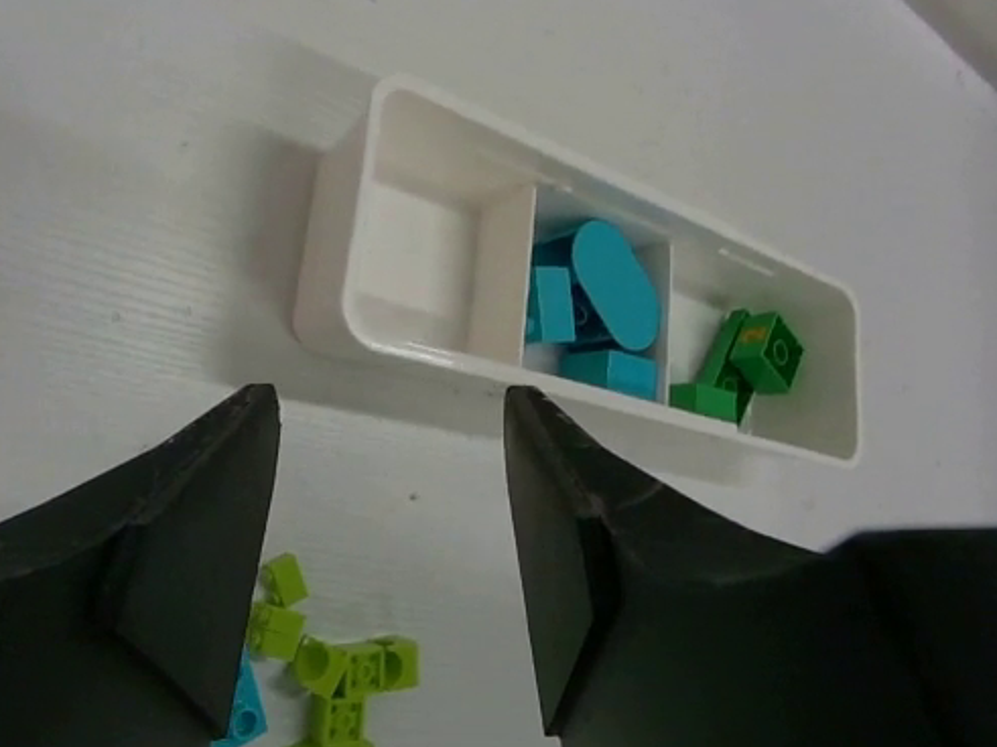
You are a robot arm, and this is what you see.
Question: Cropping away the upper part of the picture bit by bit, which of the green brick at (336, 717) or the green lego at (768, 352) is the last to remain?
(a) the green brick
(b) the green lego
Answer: (a) the green brick

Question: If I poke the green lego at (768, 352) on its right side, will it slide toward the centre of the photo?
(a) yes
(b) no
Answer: (a) yes

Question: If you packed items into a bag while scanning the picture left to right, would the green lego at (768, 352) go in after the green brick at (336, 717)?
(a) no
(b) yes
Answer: (b) yes

